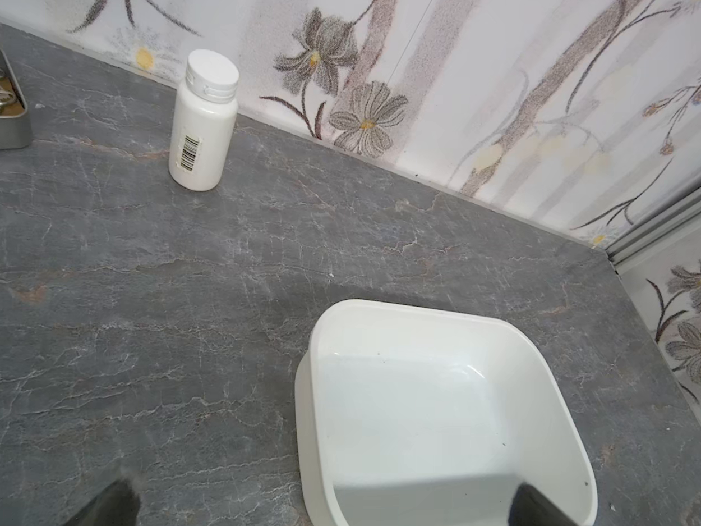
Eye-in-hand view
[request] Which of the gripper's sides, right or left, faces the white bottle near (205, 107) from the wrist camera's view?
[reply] left
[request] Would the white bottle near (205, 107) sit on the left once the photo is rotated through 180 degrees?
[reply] no
